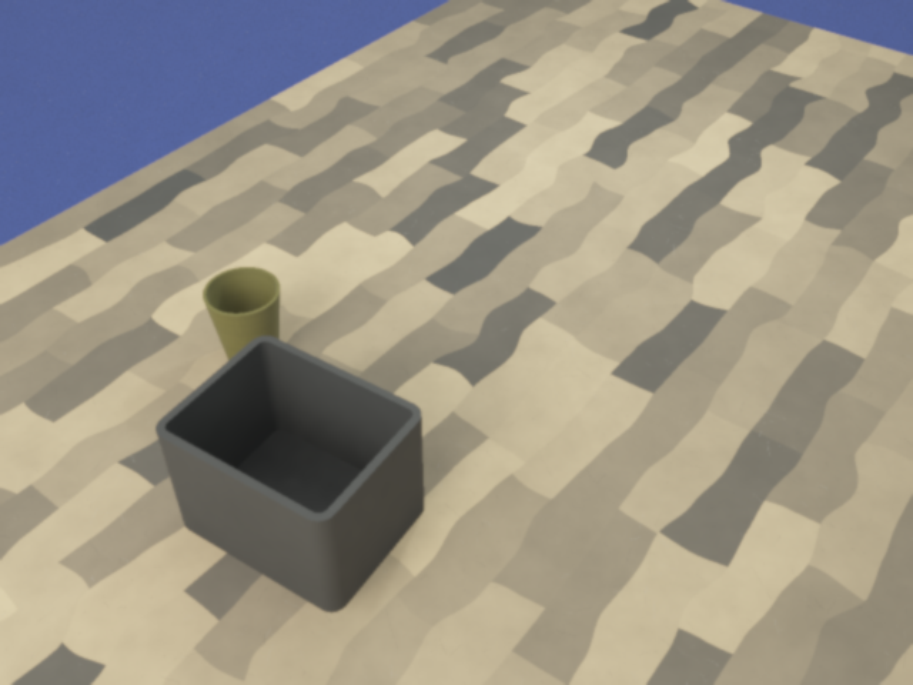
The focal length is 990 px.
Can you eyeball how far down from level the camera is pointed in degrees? 43
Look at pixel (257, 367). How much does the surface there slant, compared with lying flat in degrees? 90
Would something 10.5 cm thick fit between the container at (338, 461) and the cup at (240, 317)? no
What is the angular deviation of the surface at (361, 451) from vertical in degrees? 0
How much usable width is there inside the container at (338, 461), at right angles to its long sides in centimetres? 11.4
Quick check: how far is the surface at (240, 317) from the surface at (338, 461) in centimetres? 15.5
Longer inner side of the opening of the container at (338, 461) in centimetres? 14.9
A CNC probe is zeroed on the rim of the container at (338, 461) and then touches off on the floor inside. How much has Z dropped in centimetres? 10.5
